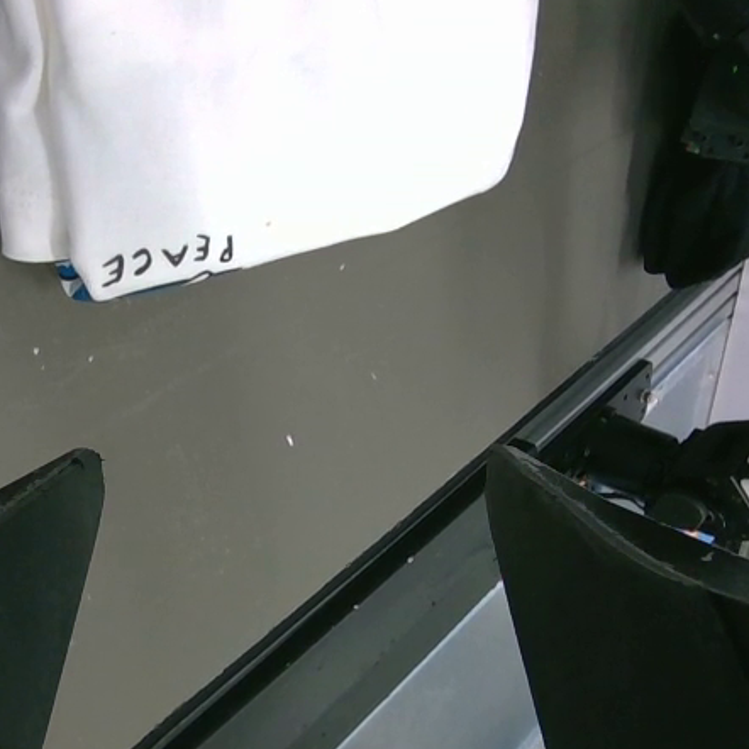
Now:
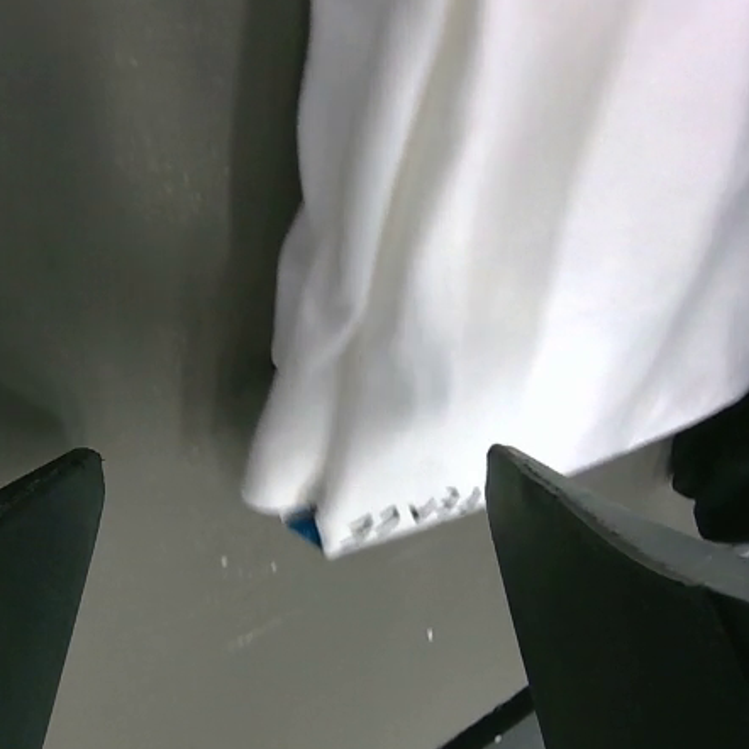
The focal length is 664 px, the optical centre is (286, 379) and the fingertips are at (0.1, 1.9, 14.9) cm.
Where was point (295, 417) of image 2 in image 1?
[17, 163]
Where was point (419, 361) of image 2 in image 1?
[106, 94]
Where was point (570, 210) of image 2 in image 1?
out of view
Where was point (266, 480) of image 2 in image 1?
[15, 231]
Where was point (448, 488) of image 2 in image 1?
[199, 236]
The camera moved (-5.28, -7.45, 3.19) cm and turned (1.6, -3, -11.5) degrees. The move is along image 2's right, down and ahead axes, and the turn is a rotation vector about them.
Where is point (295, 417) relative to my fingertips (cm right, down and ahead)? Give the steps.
In image 1: (17, 163)
Lens distortion: small
Corrected for the turn = (17, 163) rotated by (-1.6, 3, 11.5) degrees = (104, 142)
Shift in y = 142 - 417 = -275 px
Pixels from centre = 142 - 379 = -237 px
Depth = (focal length · move down - pixels from centre · move ahead) / shift = (664 · (-7.45) - (-237) · 3.19) / (-275) = (-4946.8 - (-756.03)) / (-275) = -4190.77 / (-275) = 15.2 cm
Right of the camera = (x - centre x) · depth / focal length = (295 - 286) · 15.2 / 664 = 0.2 cm
Down from the camera = (y - centre y) · depth / focal length = (417 - 379) · 15.2 / 664 = 0.9 cm
From the fingertips = (right, down, depth) - fingertips = (0.2, 0.9, 15.2) - (0.1, 1.9, 14.9) = (0.1, -1.0, 0.3) cm
Is that point where the fingertips would close? maybe
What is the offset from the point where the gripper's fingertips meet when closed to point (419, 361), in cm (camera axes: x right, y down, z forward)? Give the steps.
In image 1: (106, 94)
Lens distortion: small
Corrected for the turn = (106, 94) rotated by (-1.6, 3, 11.5) degrees = (201, 92)
Shift in y = 92 - 361 = -269 px
Pixels from centre = 92 - 379 = -287 px
Depth = (focal length · move down - pixels from centre · move ahead) / shift = (664 · (-7.45) - (-287) · 3.19) / (-269) = (-4946.8 - (-915.53)) / (-269) = -4031.27 / (-269) = 15.0 cm
Right of the camera = (x - centre x) · depth / focal length = (419 - 286) · 15.0 / 664 = 3.0 cm
Down from the camera = (y - centre y) · depth / focal length = (361 - 379) · 15.0 / 664 = -0.4 cm
From the fingertips = (right, down, depth) - fingertips = (3.0, -0.4, 15.0) - (0.1, 1.9, 14.9) = (2.9, -2.3, 0.1) cm
Is that point where the fingertips would close? no
